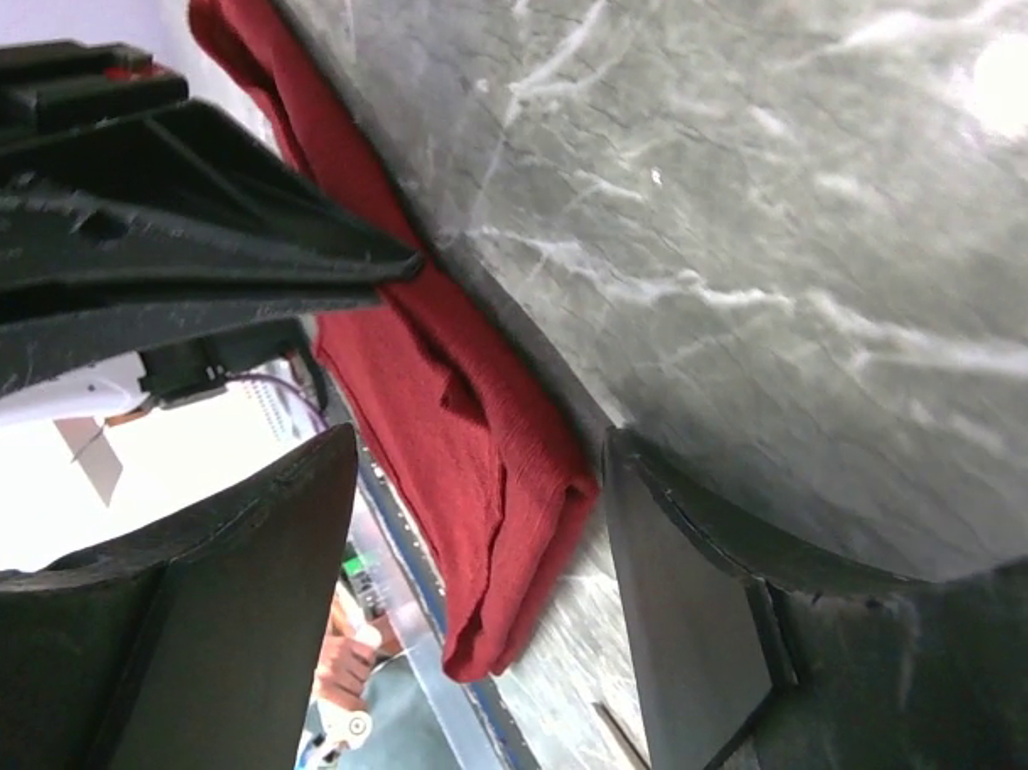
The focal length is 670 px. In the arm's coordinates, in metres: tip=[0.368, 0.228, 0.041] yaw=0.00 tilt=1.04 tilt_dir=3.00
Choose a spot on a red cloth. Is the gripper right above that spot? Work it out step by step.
Red cloth: pixel (432, 348)
Spot straight below the gripper: (579, 397)
Offset right in the picture ≈ -0.045 m
Offset up in the picture ≈ -0.011 m (as if seen from straight overhead; perspective puts the point's pixel above the landing spot)
Picture right, in the arm's axes = (cos(yaw), sin(yaw)) = (cos(0.00), sin(0.00)) = (1.000, 0.000)
Picture up, in the arm's axes = (-sin(yaw), cos(yaw)) = (0.000, 1.000)
Move = offset right × picture right + offset up × picture up = -0.045 × (1.000, 0.000) + (-0.011) × (0.000, 1.000) = (-0.045, -0.011) m
Target = tip + move = (0.368, 0.228) + (-0.045, -0.011) = (0.323, 0.217) m
Distance to move = √((-0.045)² + (-0.011)²) = 0.046 m
Lined up (within 0.02 m)? 0.046 ≥ 0.02, so no
